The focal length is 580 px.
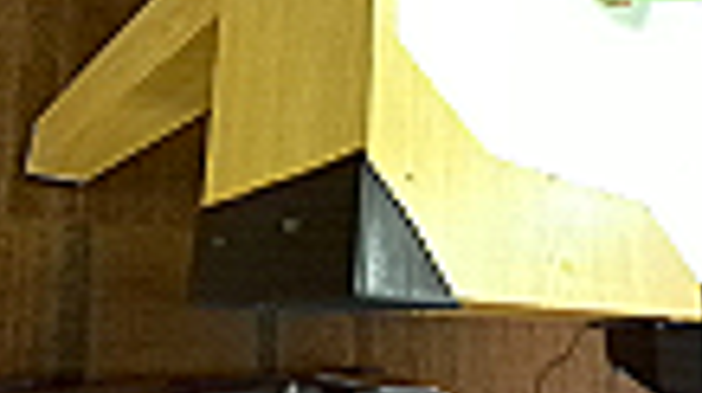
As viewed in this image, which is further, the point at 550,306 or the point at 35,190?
the point at 35,190

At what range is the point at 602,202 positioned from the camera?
12.13 inches

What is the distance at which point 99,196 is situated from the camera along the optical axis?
2.945 ft

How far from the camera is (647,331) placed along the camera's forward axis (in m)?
0.391

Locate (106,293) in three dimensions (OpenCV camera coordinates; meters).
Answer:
(-0.358, 0.141, 0.884)

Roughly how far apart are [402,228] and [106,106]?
433 mm

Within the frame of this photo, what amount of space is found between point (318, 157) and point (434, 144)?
4.8 cm

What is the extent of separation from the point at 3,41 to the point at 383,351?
2.758 ft

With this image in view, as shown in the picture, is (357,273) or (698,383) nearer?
(357,273)

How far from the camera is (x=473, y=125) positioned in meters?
0.275

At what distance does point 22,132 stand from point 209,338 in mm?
416

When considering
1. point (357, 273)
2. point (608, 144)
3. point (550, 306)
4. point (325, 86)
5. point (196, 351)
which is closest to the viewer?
point (357, 273)

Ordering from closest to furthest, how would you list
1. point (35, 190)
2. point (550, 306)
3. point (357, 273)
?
1. point (357, 273)
2. point (550, 306)
3. point (35, 190)

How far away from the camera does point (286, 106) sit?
0.249 metres

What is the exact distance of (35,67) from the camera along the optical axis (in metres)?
0.869

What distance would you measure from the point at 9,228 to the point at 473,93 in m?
0.760

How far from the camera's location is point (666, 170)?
1.317ft

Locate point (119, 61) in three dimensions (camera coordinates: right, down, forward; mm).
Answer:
(-209, -123, 533)

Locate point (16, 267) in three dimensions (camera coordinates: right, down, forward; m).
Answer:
(-0.454, 0.095, 0.822)

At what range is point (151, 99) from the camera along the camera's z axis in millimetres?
527

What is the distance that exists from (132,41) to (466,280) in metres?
0.400

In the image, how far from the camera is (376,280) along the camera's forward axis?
0.674 ft
